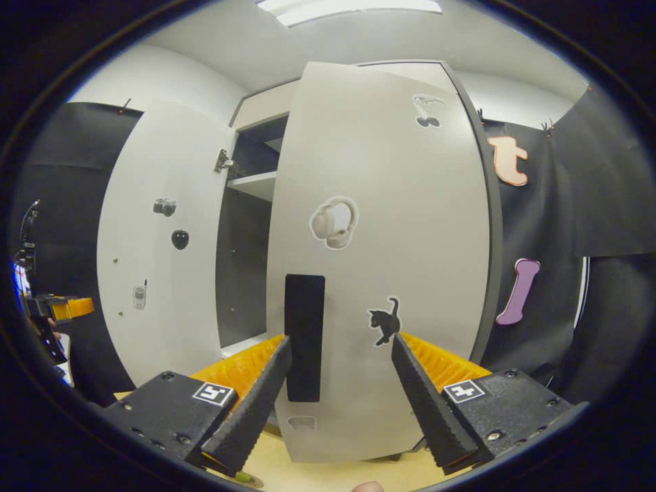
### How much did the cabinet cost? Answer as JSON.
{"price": null, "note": "can't tell from the photo"}

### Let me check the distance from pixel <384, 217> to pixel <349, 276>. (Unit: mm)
97 mm

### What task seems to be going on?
Opening or closing a cabinet door

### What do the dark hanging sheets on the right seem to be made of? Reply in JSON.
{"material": "fabric"}

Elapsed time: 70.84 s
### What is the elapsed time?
The elapsed time is 70.84 s.

